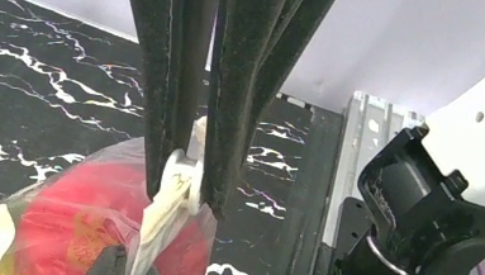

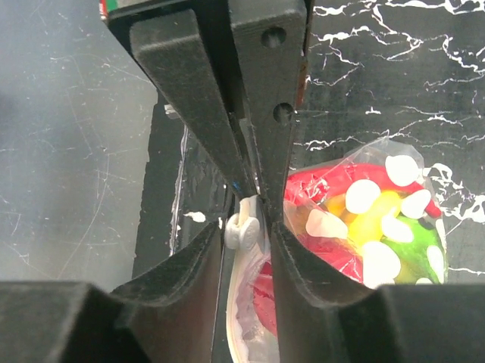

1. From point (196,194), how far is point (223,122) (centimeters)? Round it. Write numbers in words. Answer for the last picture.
Thirty-one centimetres.
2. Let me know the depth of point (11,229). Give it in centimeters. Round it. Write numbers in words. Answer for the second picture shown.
Fifty-one centimetres.
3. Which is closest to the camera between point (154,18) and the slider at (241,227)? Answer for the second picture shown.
Point (154,18).
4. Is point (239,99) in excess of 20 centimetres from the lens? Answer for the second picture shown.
No.
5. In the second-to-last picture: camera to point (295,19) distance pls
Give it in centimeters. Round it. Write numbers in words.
Fifteen centimetres.
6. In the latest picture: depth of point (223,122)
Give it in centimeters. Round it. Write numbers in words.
Thirteen centimetres.
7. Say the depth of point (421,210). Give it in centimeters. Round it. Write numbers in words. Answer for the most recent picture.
Twenty-four centimetres.
